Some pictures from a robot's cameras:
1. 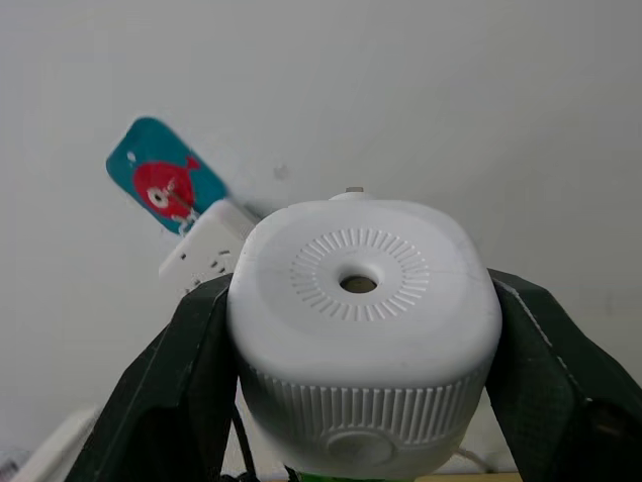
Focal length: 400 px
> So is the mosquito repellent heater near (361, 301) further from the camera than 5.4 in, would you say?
Nope.
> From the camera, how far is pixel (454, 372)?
2.7 in.
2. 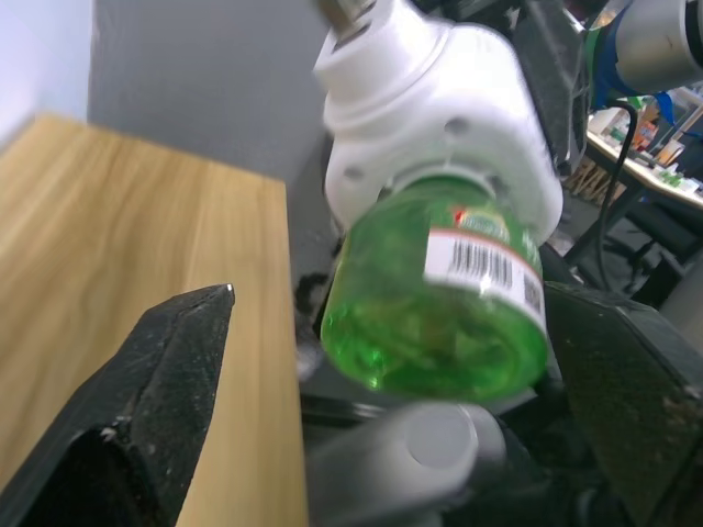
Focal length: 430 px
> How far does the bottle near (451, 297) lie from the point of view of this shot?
3.0 in.
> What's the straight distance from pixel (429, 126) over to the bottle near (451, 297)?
1.5 in.
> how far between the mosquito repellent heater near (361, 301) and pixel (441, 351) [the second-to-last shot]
0.7 in.
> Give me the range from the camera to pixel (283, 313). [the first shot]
3.0 in.
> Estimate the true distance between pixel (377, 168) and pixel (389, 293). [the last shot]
1.4 in.
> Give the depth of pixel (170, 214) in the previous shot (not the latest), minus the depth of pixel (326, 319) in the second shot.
7.6 in.
